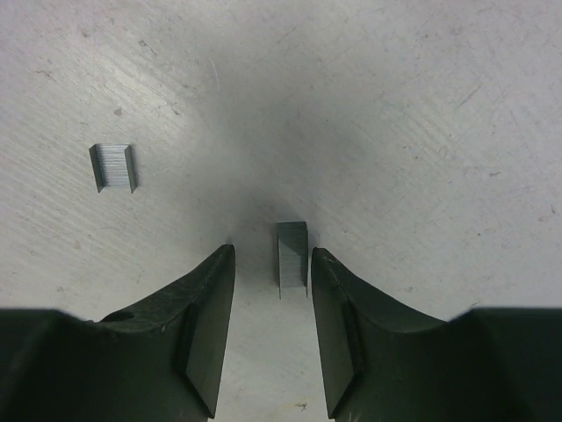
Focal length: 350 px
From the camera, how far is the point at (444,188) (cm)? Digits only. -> 14.1
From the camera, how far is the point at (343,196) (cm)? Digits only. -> 14.0
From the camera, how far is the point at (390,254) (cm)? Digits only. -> 15.5
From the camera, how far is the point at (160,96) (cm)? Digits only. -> 11.7
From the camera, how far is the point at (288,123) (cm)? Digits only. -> 12.5
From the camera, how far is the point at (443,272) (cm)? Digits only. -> 16.3
